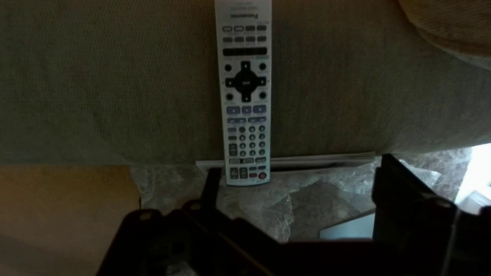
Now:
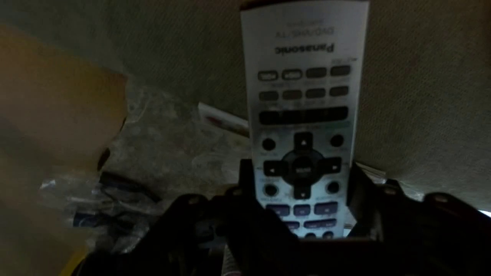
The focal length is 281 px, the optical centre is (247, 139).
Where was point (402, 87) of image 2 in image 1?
[349, 80]
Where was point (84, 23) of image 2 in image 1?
[81, 139]
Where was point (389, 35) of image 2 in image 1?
[318, 48]
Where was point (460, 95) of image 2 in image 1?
[397, 67]
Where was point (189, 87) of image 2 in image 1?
[182, 152]
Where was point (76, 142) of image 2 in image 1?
[103, 239]
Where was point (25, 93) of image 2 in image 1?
[43, 215]
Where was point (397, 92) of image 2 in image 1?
[347, 86]
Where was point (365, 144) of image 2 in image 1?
[344, 135]
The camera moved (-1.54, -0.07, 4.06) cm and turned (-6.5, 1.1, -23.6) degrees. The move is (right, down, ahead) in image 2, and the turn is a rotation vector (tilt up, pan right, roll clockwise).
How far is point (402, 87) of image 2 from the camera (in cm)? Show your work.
Same point in image 1: (349, 80)
Lens distortion: small
Without the rotation = (349, 80) rotated by (6.5, -1.1, 23.6) degrees = (367, 93)
Disparity in x = 367 - 402 = -35 px
Pixels from centre = 367 - 247 = 120 px
Depth = (focal length * move right - pixels from centre * move ahead) / disparity = (281 * (-1.54) - 120 * 4.06) / (-35) = (-432.74 - 487.2) / (-35) = -919.94 / (-35) = 26.3 cm
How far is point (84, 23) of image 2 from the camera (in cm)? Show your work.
Same point in image 1: (81, 139)
Lens distortion: small
Without the rotation = (81, 139) rotated by (6.5, -1.1, 23.6) degrees = (91, 38)
Disparity in y = 38 - 23 = 15 px
Pixels from centre = 38 - 139 = -101 px
Depth = (focal length * move down - pixels from centre * move ahead) / disparity = (281 * (-0.07) - (-101) * 4.06) / 15 = (-19.67 - (-410.06)) / 15 = 390.39 / 15 = 26.0 cm
